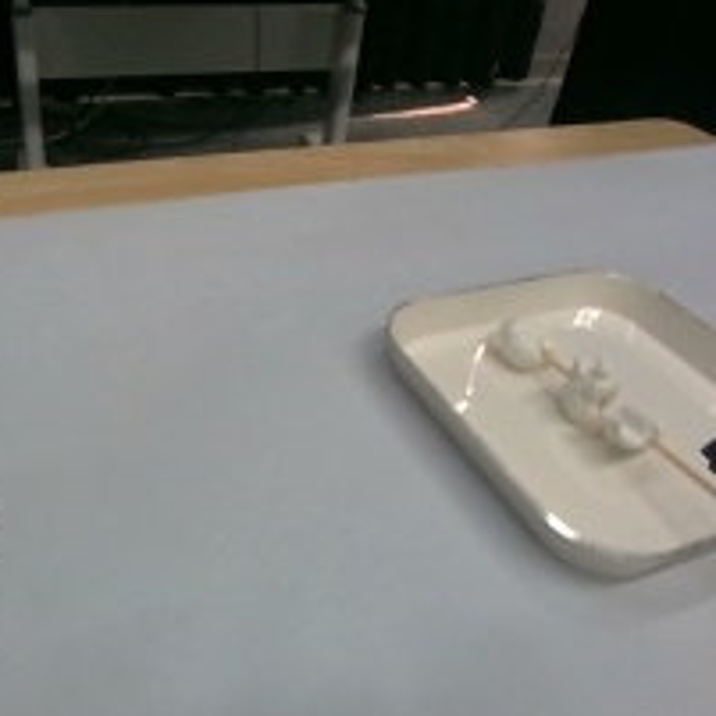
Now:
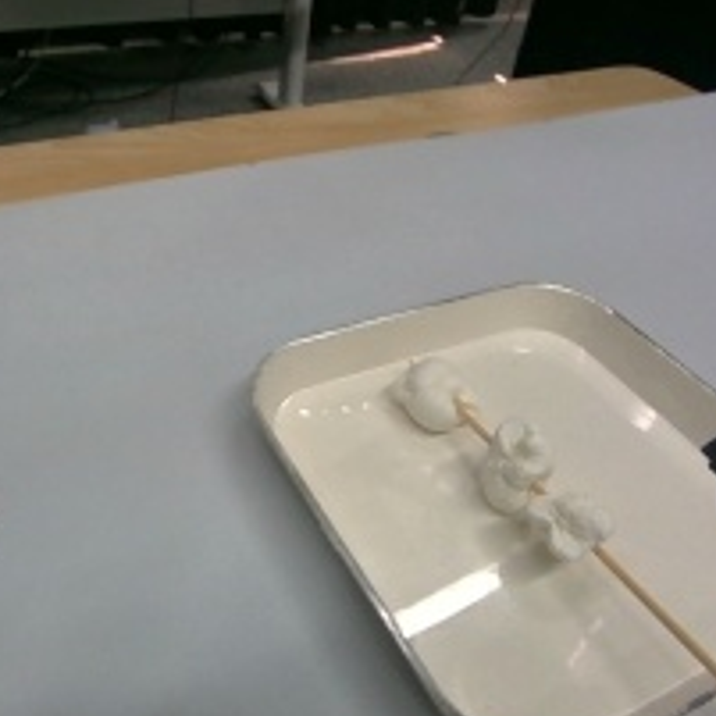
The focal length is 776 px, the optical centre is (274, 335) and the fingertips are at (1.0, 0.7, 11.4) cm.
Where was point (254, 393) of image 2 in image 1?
[390, 335]
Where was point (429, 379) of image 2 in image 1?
[519, 329]
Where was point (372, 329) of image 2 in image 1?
[473, 294]
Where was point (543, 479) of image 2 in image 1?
[612, 395]
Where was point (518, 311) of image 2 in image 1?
[585, 291]
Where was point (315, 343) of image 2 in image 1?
[432, 301]
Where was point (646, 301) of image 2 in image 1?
[687, 294]
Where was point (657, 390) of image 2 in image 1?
[703, 358]
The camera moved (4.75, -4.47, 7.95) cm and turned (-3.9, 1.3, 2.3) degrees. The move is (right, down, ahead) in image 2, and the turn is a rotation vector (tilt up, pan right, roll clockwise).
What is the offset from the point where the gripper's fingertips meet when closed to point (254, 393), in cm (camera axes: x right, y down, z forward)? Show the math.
Match in image 1: (390, 335)
Lens distortion: small
With the camera's turn undone = (390, 335) rotated by (3.9, -1.3, -2.3) degrees = (371, 278)
Disparity in x = 371 - 254 = 117 px
Pixels from centre = 371 - 274 = 97 px
Depth = (focal length × move right - pixels from centre × move ahead) / disparity = (776 × 4.75 - 97 × 7.95) / 117 = (3686 - 771.15) / 117 = 2914.85 / 117 = 24.9 cm
Right of the camera = (x - centre x) × depth / focal length = (254 - 274) × 24.9 / 776 = -0.6 cm
Down from the camera = (y - centre y) × depth / focal length = (393 - 335) × 24.9 / 776 = 1.9 cm
From the fingertips = (right, down, depth) - fingertips = (-0.6, 1.9, 24.9) - (1.0, 0.7, 11.4) = (-1.6, 1.2, 13.5) cm
Between the fingers? no
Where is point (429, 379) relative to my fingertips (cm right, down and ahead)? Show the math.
Match in image 1: (519, 329)
Lens distortion: small
With the camera's turn undone = (519, 329) rotated by (3.9, -1.3, -2.3) degrees = (499, 267)
Disparity in y = 267 - 379 = -112 px
Pixels from centre = 267 - 335 = -68 px
Depth = (focal length × move down - pixels from centre × move ahead) / disparity = (776 × (-4.47) - (-68) × 7.95) / (-112) = (-3468.72 - (-540.6)) / (-112) = -2928.12 / (-112) = 26.1 cm
Right of the camera = (x - centre x) × depth / focal length = (429 - 274) × 26.1 / 776 = 5.2 cm
Down from the camera = (y - centre y) × depth / focal length = (379 - 335) × 26.1 / 776 = 1.5 cm
From the fingertips = (right, down, depth) - fingertips = (5.2, 1.5, 26.1) - (1.0, 0.7, 11.4) = (4.2, 0.8, 14.7) cm
Between the fingers? no
